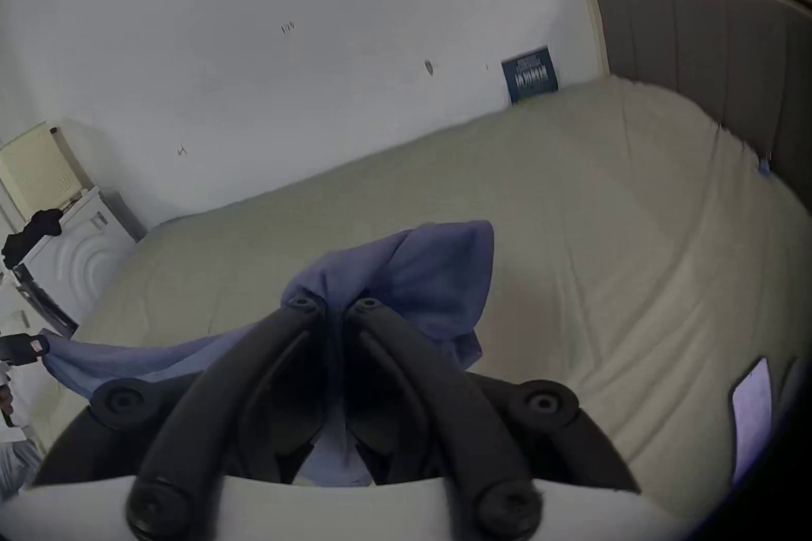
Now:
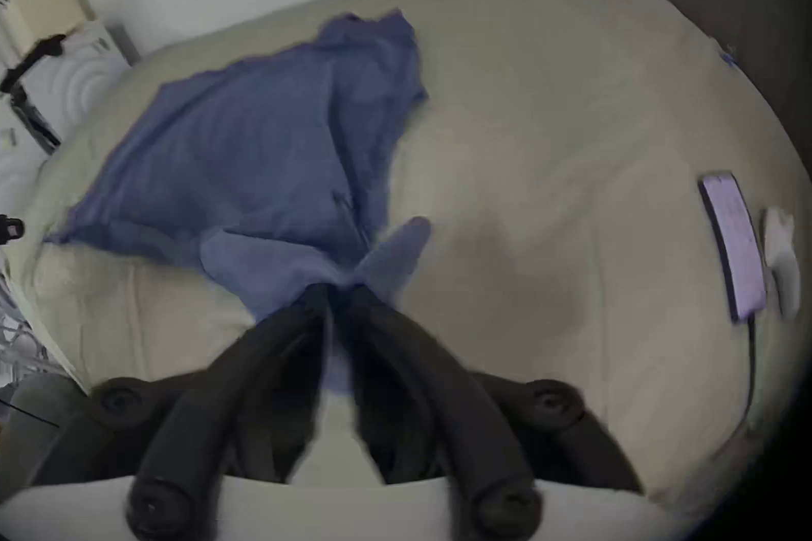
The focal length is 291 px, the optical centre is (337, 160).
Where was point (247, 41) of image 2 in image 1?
[248, 256]
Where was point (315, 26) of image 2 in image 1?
[318, 245]
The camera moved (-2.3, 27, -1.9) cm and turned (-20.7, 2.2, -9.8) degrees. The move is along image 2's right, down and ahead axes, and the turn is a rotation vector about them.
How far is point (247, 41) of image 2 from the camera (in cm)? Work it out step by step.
Same point in image 1: (248, 256)
Lens distortion: too large to triangulate
Estimated depth: about 73.3 cm
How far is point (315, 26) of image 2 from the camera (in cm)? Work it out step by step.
Same point in image 1: (318, 245)
Lens distortion: too large to triangulate
Estimated depth: about 65.3 cm
